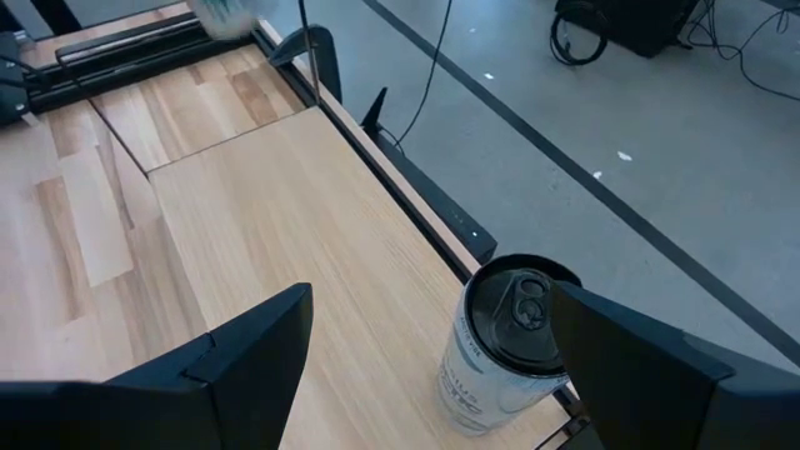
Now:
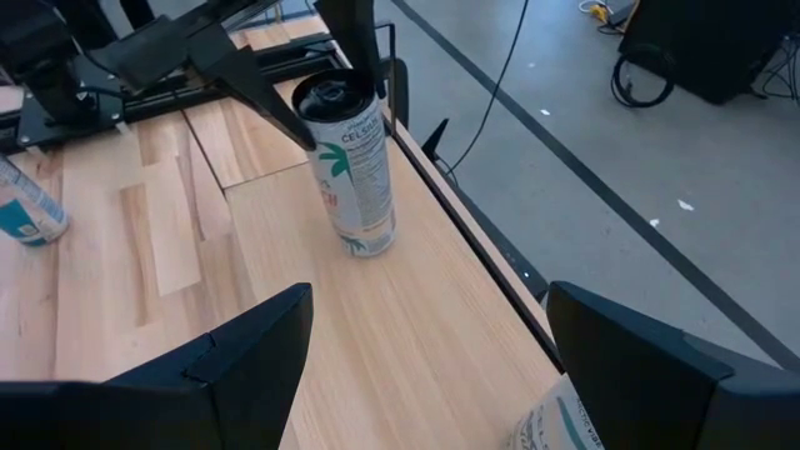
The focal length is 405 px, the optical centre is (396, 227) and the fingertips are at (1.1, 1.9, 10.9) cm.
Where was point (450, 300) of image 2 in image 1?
[381, 258]
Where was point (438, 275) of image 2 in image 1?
[368, 236]
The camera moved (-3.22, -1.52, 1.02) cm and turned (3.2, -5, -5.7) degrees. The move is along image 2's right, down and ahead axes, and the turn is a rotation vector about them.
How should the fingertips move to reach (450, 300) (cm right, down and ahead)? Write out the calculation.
In image 1: (381, 258)
Lens distortion: small
With the camera's turn undone = (381, 258) rotated by (-3.2, 5, 5.7) degrees = (412, 281)
Shift in x = 412 − 450 = -38 px
Pixels from centre = 412 − 396 = 16 px
Depth = (focal length × move right − pixels from centre × move ahead) / shift = (405 × (-3.22) − 16 × 1.02) / (-38) = (-1304.1 − 16.32) / (-38) = -1320.42 / (-38) = 34.7 cm
Right of the camera = (x − centre x) × depth / focal length = (450 − 396) × 34.7 / 405 = 4.6 cm
Down from the camera = (y − centre y) × depth / focal length = (300 − 227) × 34.7 / 405 = 6.3 cm
Offset = (right, down, depth) − fingertips = (4.6, 6.3, 34.7) − (1.1, 1.9, 10.9) = (3.5, 4.4, 23.8) cm
Would the fingertips close on that exact spot? no
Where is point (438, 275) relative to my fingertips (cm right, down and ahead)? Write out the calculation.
In image 1: (368, 236)
Lens distortion: small
With the camera's turn undone = (368, 236) rotated by (-3.2, 5, 5.7) degrees = (401, 258)
Shift in x = 401 − 438 = -37 px
Pixels from centre = 401 − 396 = 5 px
Depth = (focal length × move right − pixels from centre × move ahead) / shift = (405 × (-3.22) − 5 × 1.02) / (-37) = (-1304.1 − 5.1) / (-37) = -1309.2 / (-37) = 35.4 cm
Right of the camera = (x − centre x) × depth / focal length = (438 − 396) × 35.4 / 405 = 3.7 cm
Down from the camera = (y − centre y) × depth / focal length = (275 − 227) × 35.4 / 405 = 4.2 cm
Offset = (right, down, depth) − fingertips = (3.7, 4.2, 35.4) − (1.1, 1.9, 10.9) = (2.6, 2.3, 24.5) cm
Would the fingertips close on that exact spot? no
